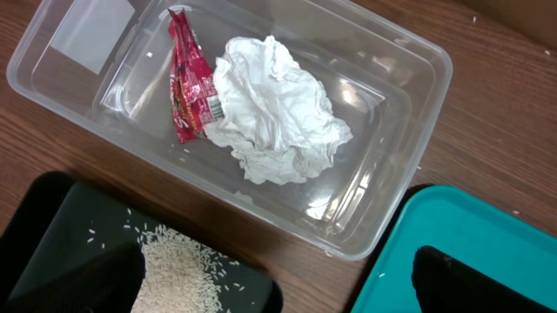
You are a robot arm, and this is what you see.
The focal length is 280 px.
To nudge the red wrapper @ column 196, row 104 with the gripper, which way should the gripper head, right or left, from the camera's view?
Left
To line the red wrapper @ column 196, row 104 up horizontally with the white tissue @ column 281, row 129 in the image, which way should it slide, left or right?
Right
